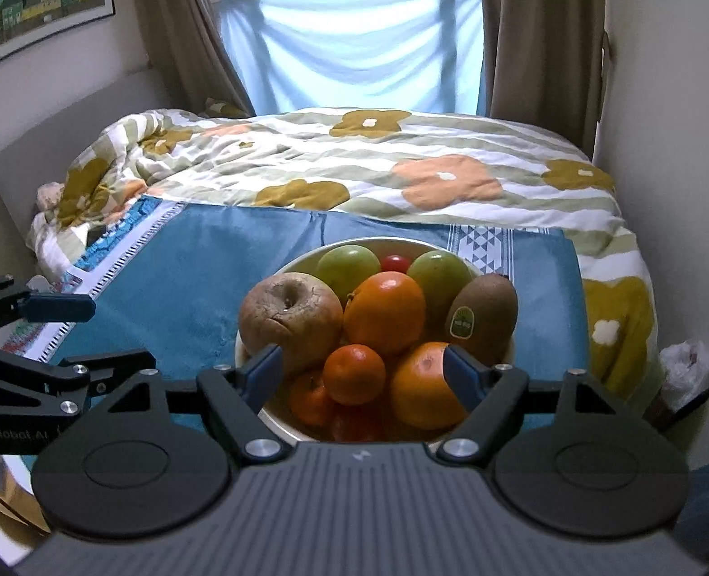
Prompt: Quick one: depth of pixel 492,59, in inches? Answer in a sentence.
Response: Pixel 492,59 is at a depth of 41.8 in.

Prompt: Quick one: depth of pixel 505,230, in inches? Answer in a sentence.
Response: Pixel 505,230 is at a depth of 13.4 in.

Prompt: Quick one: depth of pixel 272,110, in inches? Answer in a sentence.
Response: Pixel 272,110 is at a depth of 62.7 in.

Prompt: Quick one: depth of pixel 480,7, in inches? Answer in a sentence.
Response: Pixel 480,7 is at a depth of 38.7 in.

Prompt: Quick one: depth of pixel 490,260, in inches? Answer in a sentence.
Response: Pixel 490,260 is at a depth of 12.6 in.

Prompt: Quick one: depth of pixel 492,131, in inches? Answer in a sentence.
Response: Pixel 492,131 is at a depth of 38.0 in.

